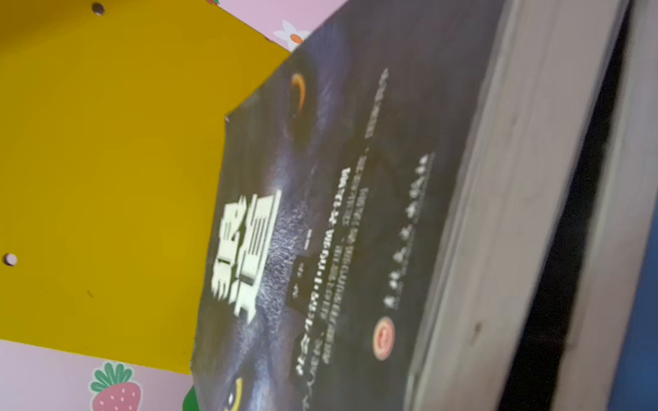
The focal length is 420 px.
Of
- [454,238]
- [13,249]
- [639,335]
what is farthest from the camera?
[13,249]

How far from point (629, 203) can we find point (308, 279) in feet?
0.217

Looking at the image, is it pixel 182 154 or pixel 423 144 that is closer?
pixel 423 144

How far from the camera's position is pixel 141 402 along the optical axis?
0.600 metres

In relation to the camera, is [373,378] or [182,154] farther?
[182,154]

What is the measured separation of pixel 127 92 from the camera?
235mm

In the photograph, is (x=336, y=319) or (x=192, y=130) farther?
(x=192, y=130)

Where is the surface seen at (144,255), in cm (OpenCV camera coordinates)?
(-10.2, 2.7, 23.1)

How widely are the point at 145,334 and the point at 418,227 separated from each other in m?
0.213

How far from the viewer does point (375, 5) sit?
9.8cm

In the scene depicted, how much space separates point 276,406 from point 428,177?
64mm

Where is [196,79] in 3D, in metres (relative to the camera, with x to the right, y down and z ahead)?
(-0.076, -0.066, 0.253)

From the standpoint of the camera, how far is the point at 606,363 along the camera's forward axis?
0.248 ft

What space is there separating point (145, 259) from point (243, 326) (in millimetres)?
116

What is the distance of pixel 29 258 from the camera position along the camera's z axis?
207mm

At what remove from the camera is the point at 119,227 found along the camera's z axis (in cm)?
22.6

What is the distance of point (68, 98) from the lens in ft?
0.728

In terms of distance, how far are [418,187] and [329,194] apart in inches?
1.36

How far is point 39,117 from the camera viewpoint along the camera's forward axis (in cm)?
21.5

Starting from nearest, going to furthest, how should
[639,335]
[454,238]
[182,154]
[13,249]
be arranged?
[454,238] < [639,335] < [13,249] < [182,154]

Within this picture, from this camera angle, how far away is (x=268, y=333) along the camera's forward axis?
4.48 inches

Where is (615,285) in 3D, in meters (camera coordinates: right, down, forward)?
(0.054, 0.014, 0.077)
